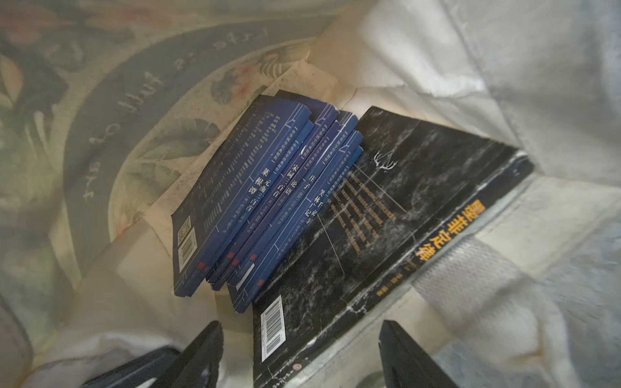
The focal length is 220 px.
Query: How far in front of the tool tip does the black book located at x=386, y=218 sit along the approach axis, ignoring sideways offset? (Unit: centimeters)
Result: 6.1 centimeters
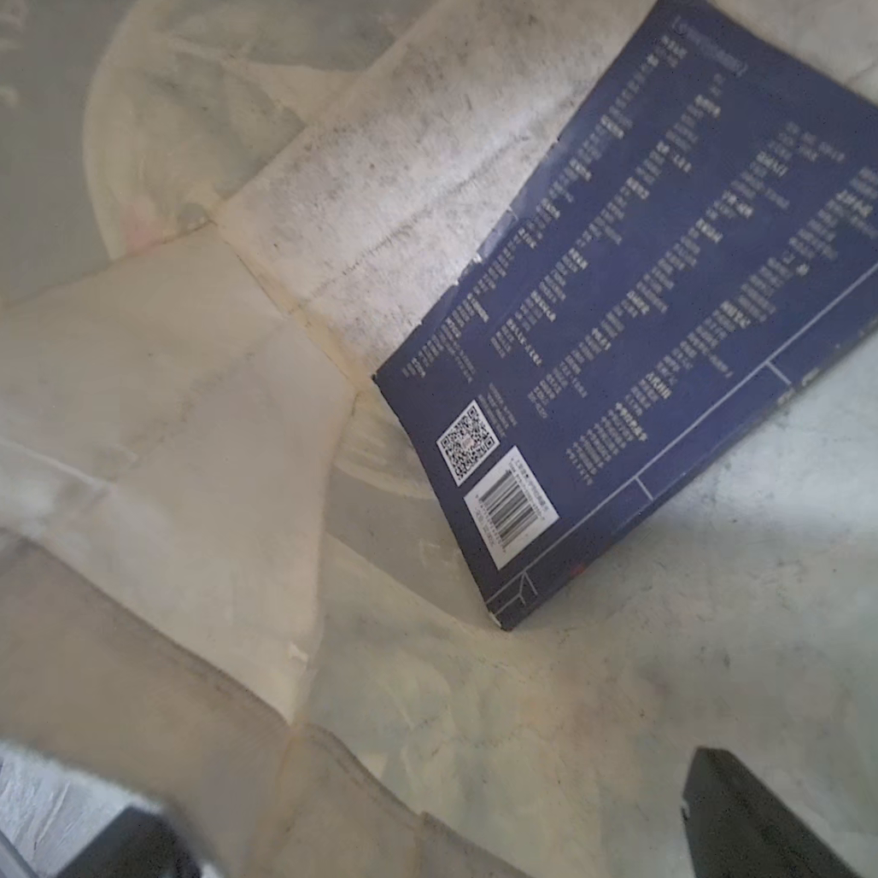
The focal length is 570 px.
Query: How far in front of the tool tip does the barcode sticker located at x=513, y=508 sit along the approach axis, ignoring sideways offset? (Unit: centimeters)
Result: 10.3 centimeters
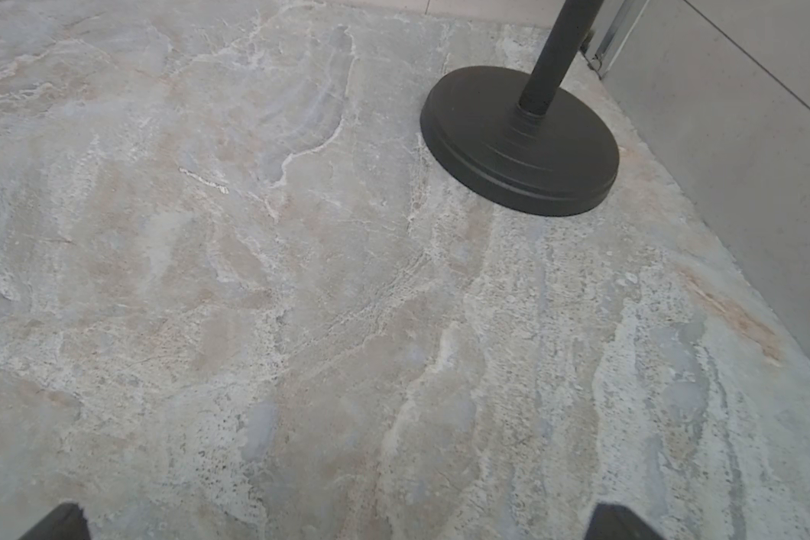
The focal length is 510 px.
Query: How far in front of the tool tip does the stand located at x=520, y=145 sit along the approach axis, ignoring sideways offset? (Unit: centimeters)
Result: 20.4 centimeters
